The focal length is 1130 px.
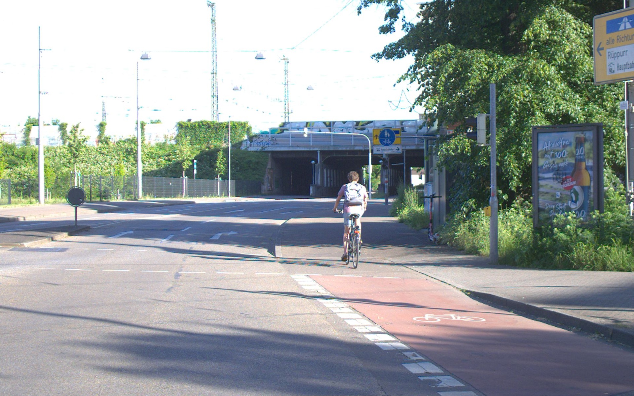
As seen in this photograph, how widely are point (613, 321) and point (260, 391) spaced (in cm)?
527

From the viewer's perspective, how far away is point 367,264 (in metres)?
21.9

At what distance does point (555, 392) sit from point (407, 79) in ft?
59.3

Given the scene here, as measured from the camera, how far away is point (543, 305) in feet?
46.3

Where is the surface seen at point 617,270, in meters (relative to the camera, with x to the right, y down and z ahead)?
(5.16, 1.29, 19.29)

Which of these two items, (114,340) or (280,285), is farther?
(280,285)

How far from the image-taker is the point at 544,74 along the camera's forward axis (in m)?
25.9

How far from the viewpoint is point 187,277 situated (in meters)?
19.0

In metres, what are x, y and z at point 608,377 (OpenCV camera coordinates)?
(2.33, 1.45, 8.99)

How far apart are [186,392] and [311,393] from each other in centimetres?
90

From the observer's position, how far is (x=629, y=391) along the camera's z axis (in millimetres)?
8296

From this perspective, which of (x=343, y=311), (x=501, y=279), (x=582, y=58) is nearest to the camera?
(x=343, y=311)

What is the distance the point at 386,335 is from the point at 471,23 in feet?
55.6

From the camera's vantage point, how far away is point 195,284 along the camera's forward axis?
57.8ft

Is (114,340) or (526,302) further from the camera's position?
(526,302)

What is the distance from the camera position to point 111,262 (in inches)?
861

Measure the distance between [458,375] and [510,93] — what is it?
1728 cm

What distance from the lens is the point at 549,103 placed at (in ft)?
81.0

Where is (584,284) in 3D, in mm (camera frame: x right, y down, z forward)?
(4134, 1383, 17336)

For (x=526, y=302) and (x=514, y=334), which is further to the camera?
(x=526, y=302)

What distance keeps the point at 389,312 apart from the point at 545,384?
555cm

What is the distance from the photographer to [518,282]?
60.3 ft

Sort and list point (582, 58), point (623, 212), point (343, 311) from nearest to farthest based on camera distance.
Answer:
point (343, 311) < point (623, 212) < point (582, 58)
